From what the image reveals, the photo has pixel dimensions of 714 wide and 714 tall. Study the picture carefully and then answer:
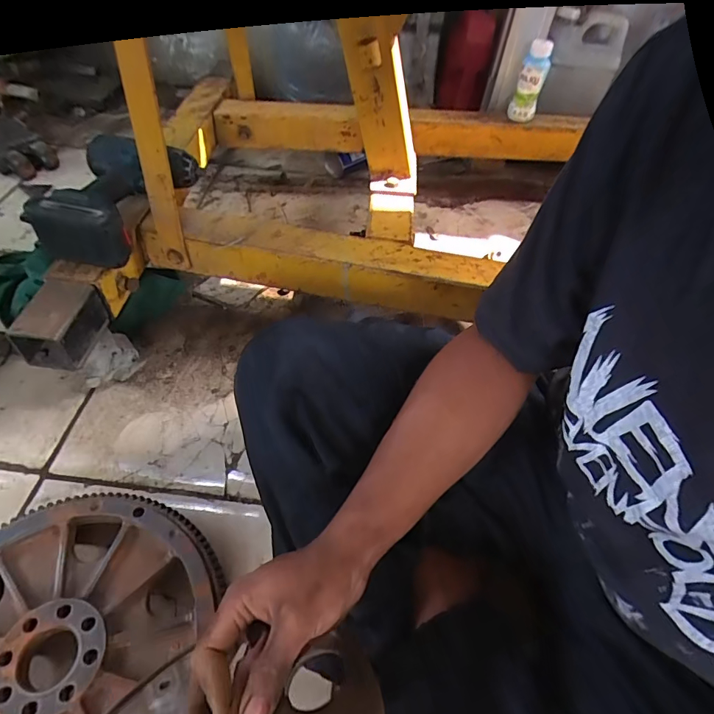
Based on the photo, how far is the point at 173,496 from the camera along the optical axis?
1.864 feet

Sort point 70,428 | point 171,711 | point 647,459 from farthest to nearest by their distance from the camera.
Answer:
point 70,428, point 171,711, point 647,459

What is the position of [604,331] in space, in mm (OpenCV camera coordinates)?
(162, -17, 294)

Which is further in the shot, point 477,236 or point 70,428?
point 477,236

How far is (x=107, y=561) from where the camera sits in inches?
18.97

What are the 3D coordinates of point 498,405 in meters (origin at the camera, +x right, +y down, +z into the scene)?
(0.130, 0.045, 0.411)

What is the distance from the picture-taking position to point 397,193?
0.73 metres

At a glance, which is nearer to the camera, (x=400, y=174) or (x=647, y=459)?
(x=647, y=459)

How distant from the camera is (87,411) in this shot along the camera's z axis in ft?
2.07

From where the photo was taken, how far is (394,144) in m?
0.71

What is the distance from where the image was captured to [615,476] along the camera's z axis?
0.32 m

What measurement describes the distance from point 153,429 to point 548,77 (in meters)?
0.96

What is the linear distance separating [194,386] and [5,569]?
0.30 m

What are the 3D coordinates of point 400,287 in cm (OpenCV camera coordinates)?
(6.1, -9.9, 64.0)

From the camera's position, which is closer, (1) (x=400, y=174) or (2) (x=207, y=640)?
(2) (x=207, y=640)

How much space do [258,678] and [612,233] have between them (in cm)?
34.7

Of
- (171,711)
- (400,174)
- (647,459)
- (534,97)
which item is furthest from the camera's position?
(534,97)

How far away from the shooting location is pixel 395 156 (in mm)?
730

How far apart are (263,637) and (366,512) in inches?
4.31

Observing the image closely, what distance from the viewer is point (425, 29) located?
0.92m

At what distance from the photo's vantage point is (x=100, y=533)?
1.728 ft

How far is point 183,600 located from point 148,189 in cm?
50.7

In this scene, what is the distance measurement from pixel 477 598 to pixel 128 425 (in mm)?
501
